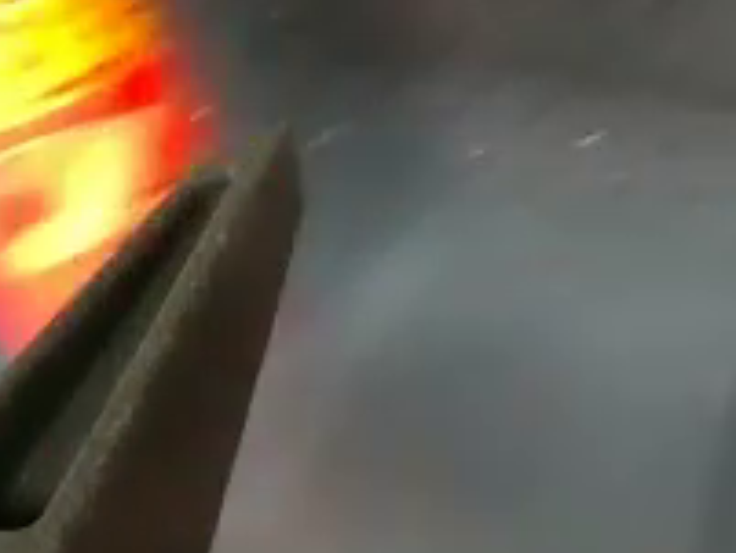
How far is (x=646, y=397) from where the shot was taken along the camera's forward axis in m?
0.340

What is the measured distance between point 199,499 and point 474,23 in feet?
0.864

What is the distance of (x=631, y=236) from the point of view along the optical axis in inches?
14.30

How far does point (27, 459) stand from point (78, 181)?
18.7cm

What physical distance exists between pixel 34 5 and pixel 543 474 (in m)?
0.178

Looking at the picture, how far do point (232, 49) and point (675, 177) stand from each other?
0.480ft

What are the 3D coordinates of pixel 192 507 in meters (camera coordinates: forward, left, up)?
(0.102, 0.013, -0.018)

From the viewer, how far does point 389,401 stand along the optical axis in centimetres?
36.1

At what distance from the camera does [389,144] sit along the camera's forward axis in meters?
0.390

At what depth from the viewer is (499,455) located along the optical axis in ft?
1.121

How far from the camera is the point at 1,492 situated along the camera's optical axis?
0.286 feet

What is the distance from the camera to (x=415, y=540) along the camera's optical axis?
334 mm

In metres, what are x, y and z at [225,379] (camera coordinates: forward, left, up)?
(0.108, 0.011, -0.009)

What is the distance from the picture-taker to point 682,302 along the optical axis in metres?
0.351

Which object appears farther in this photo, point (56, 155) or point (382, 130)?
point (382, 130)

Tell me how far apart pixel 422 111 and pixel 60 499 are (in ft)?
1.001

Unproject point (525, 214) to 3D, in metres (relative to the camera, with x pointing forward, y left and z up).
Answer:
(0.378, -0.050, 0.019)

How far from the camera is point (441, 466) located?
34.5 cm

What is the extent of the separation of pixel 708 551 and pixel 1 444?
25.7 centimetres
